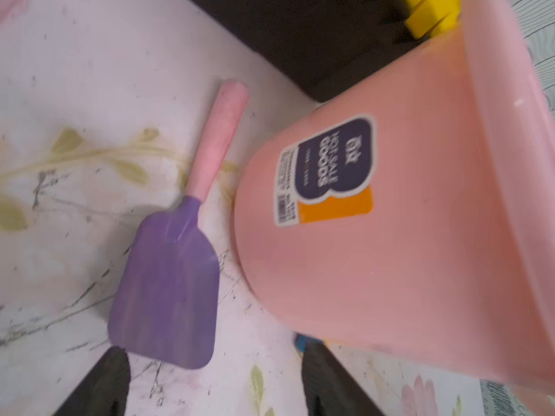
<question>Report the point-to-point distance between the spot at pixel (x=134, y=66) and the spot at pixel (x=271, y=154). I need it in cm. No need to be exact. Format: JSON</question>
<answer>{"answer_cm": 12}</answer>
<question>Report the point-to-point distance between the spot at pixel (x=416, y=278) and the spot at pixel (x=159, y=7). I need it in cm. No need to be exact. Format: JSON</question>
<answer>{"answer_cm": 26}</answer>
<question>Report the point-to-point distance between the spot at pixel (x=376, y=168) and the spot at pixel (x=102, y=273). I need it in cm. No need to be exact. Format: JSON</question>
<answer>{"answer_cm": 16}</answer>
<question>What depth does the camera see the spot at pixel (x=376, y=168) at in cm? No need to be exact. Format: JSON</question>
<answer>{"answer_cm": 15}</answer>
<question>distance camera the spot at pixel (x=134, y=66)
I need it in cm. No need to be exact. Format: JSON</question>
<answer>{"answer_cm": 21}</answer>
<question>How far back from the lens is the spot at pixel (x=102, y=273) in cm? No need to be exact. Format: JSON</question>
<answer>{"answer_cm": 17}</answer>
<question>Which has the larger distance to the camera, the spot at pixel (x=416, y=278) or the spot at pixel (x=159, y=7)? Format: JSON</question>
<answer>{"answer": "spot at pixel (x=159, y=7)"}</answer>
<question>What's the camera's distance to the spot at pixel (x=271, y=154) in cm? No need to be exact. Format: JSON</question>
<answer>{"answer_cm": 22}</answer>
